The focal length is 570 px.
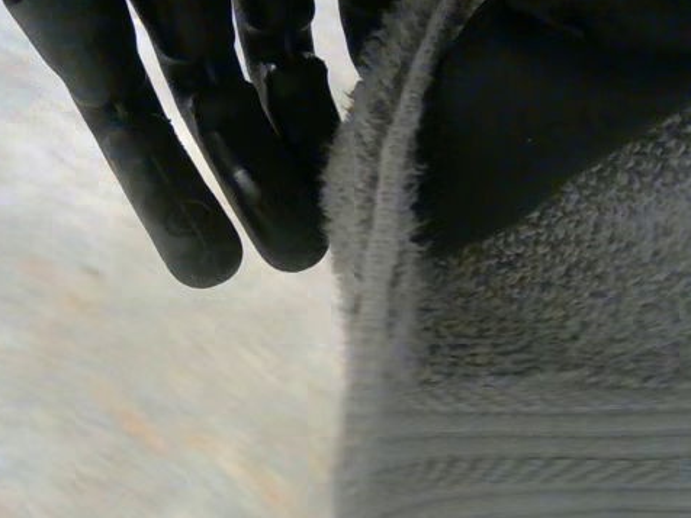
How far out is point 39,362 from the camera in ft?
1.95

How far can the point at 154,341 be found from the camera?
586mm

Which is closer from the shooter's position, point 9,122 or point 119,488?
point 119,488

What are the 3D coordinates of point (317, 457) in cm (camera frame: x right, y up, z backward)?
(-2.6, -18.6, -52.7)

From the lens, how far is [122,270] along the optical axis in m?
0.62

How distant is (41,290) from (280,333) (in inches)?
10.85

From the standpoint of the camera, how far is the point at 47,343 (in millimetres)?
601

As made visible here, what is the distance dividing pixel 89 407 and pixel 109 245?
17.6 centimetres

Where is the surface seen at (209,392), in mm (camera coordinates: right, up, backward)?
(-134, -132, -560)

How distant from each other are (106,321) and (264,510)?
257 millimetres

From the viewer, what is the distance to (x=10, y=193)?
2.235 ft

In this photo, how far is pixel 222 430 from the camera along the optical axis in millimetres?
545

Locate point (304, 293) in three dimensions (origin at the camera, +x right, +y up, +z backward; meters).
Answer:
(-0.042, -0.036, -0.588)

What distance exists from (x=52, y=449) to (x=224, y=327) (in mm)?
205

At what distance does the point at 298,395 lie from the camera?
550 mm

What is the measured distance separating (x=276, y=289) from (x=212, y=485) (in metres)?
0.20

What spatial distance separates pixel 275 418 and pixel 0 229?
0.40 meters

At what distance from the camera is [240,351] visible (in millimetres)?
571

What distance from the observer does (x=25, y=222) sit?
0.66m
